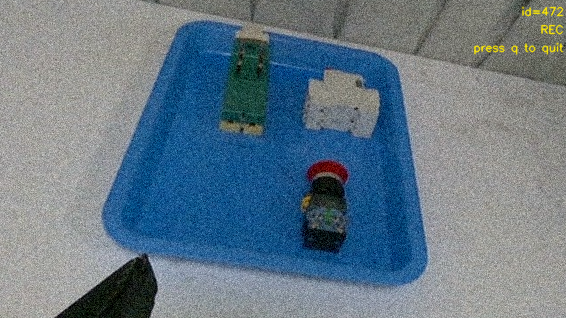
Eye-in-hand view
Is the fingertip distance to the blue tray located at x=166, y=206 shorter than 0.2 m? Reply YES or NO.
NO

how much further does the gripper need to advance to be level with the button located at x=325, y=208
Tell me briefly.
It's 0.287 m.

